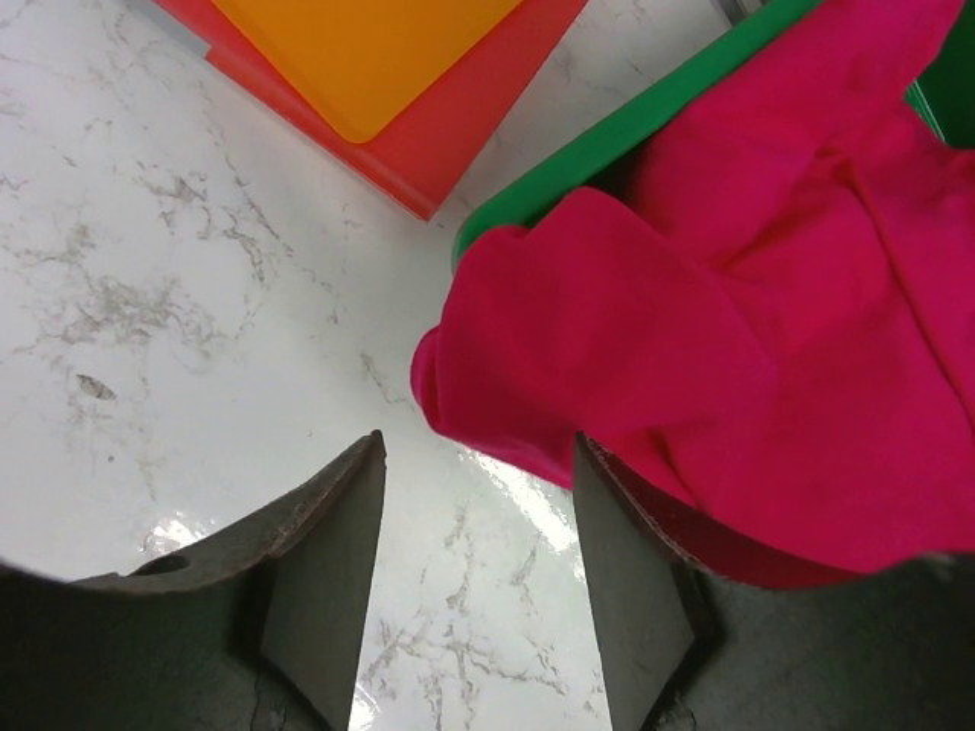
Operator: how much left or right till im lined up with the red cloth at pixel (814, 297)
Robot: Right by 11.6cm
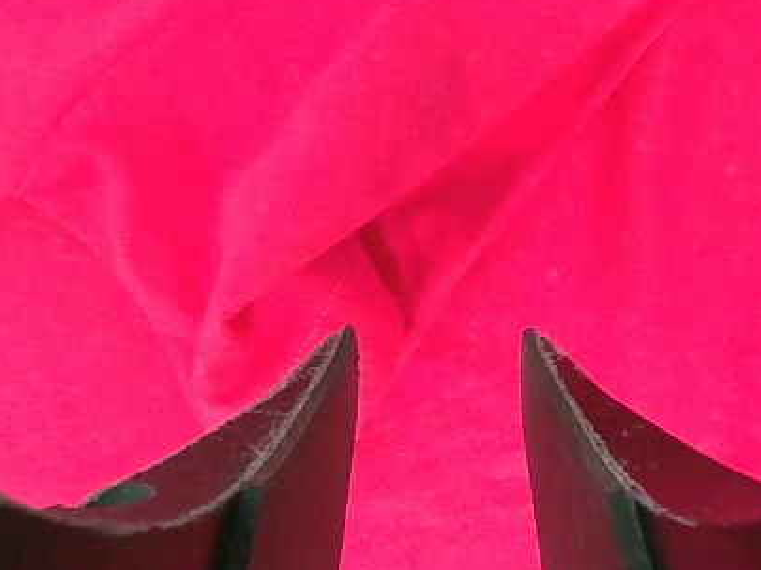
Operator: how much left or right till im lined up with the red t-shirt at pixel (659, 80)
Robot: Right by 5.6cm
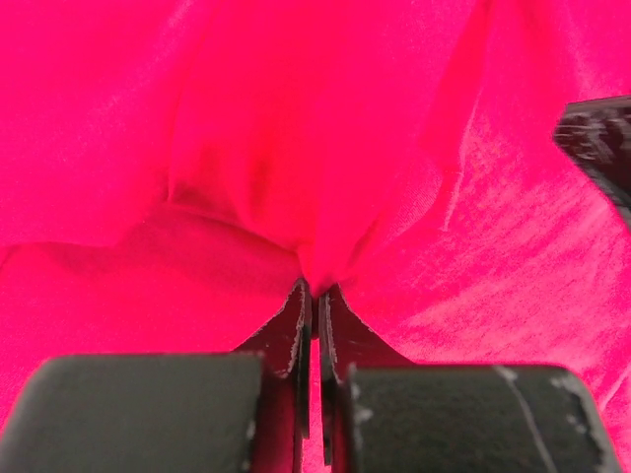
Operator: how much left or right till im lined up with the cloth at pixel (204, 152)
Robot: Left by 3.6cm
